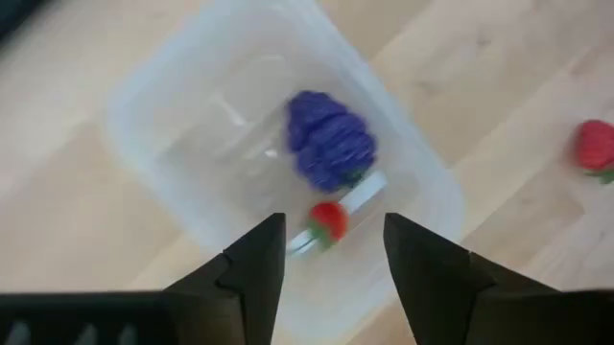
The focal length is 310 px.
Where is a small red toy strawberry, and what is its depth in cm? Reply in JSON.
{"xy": [596, 133], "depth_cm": 20.7}
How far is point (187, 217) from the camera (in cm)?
21.1
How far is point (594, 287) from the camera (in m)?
0.23
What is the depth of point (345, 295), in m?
0.22
